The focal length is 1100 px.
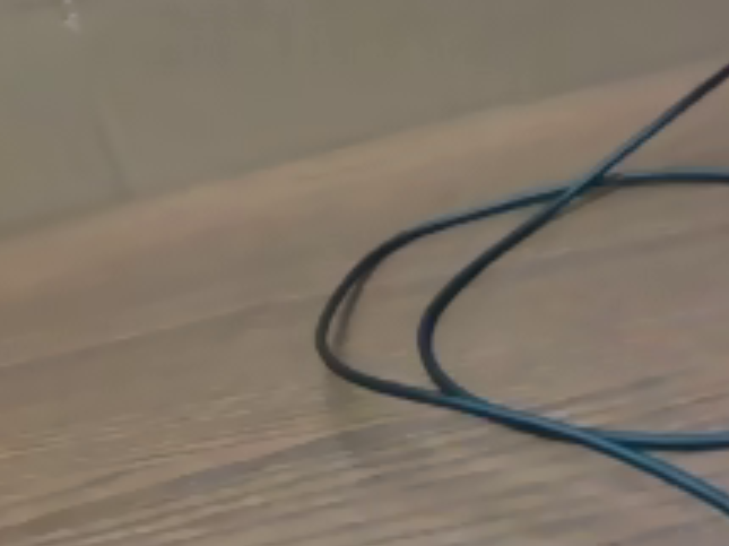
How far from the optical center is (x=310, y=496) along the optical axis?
38.5 centimetres

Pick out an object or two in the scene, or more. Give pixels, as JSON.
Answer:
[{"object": "cable", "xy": [645, 178]}]

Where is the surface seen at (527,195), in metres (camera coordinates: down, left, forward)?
(-0.036, -0.071, 0.531)

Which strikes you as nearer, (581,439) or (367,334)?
(581,439)

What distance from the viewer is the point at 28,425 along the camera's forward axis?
45.9 cm

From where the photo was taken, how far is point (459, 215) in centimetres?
52.7

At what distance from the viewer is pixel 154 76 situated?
0.61 meters

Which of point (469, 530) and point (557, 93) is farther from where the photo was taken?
point (557, 93)

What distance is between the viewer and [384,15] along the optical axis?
0.60m

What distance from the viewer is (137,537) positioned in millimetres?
386

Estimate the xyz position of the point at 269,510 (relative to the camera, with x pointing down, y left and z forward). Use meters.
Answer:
(0.082, 0.034, 0.384)

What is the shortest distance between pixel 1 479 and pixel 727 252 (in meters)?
0.30

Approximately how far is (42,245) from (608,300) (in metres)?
0.33

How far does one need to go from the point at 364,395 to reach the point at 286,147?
0.785ft

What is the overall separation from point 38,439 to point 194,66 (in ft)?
0.81

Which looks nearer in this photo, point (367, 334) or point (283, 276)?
point (367, 334)

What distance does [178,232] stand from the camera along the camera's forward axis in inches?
23.10

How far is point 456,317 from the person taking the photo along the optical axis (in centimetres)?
46.1
